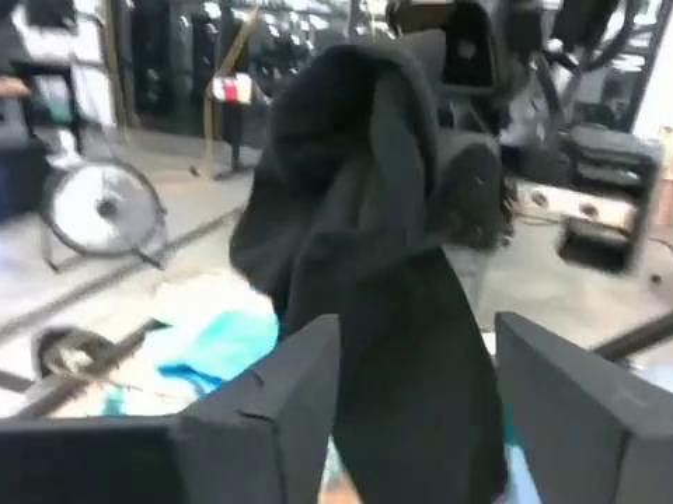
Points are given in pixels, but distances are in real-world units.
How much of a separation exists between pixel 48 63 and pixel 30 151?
971 mm

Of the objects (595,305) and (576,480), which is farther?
(595,305)

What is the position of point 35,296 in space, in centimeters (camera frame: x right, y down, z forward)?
(-143.4, 21.3, 231.4)

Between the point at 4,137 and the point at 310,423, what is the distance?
3.867 metres

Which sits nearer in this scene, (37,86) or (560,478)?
(560,478)

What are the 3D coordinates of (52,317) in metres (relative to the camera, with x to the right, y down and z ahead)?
(-1.267, 0.294, 2.159)

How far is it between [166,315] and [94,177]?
2.349 metres

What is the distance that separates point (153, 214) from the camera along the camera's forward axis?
265.1 centimetres

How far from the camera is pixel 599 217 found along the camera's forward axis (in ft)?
0.526

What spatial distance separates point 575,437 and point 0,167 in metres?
3.598

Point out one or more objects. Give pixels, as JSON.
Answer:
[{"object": "cloth", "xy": [366, 238]}]

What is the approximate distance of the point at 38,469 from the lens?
3.8 centimetres

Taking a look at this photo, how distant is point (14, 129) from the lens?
340.1 cm

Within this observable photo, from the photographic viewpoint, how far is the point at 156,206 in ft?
8.729

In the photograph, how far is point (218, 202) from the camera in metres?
3.810

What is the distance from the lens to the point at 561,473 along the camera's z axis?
72mm

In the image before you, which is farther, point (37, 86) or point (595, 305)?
point (37, 86)

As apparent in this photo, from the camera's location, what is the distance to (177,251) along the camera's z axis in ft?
9.544
